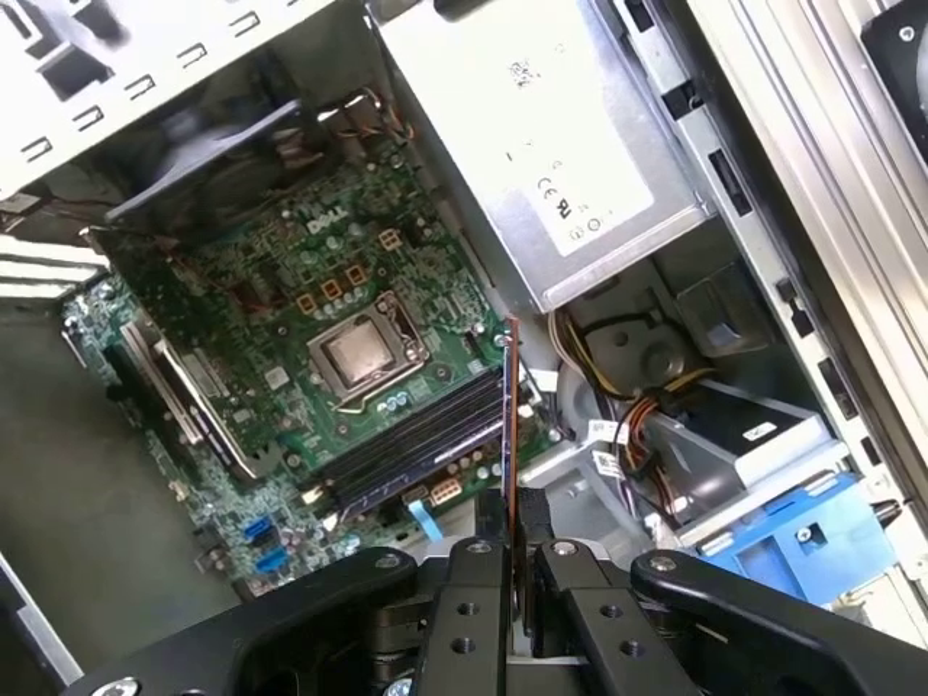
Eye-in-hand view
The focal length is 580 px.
<question>I'd like to know the width of the processor socket at pixel (x=369, y=351). [mm] No need to be exact. Number only.</question>
<answer>67</answer>
<question>How far is the processor socket at pixel (x=369, y=351) from the motherboard at pixel (x=300, y=361), in mm? No need to be exact. Number only.</question>
<answer>46</answer>
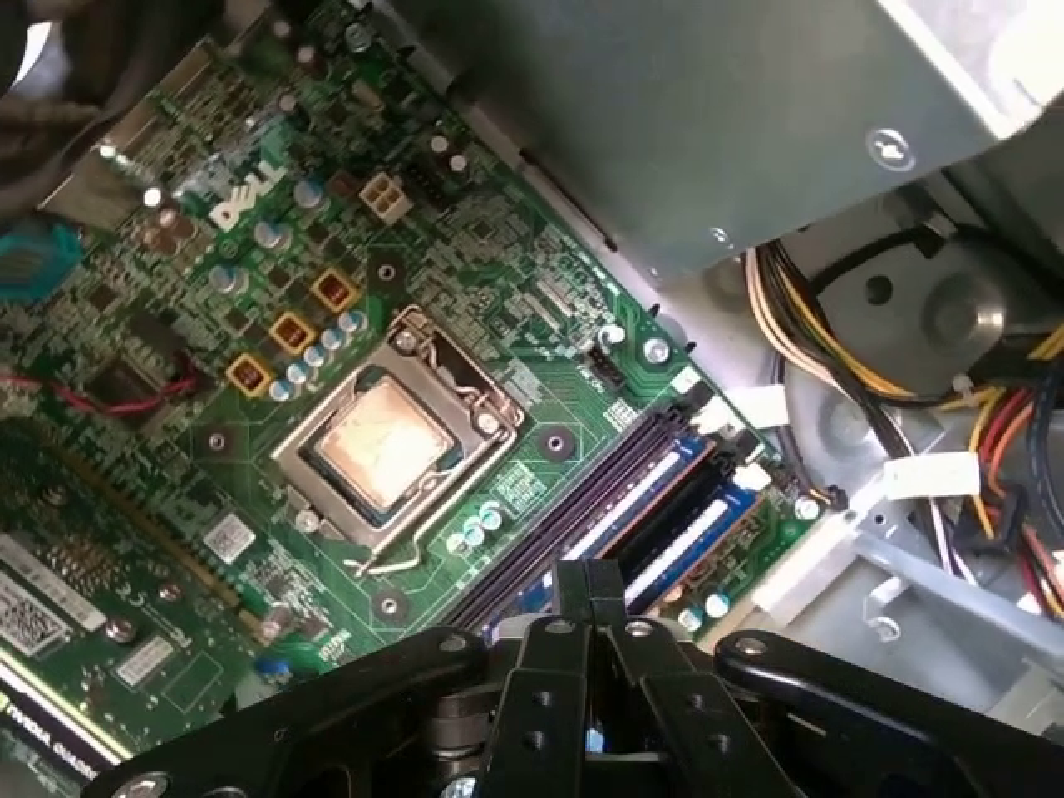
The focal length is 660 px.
<question>How far is the processor socket at pixel (x=416, y=424) from the green motherboard at pixel (x=349, y=356), in mm? No need to be exact. Number only.</question>
<answer>29</answer>
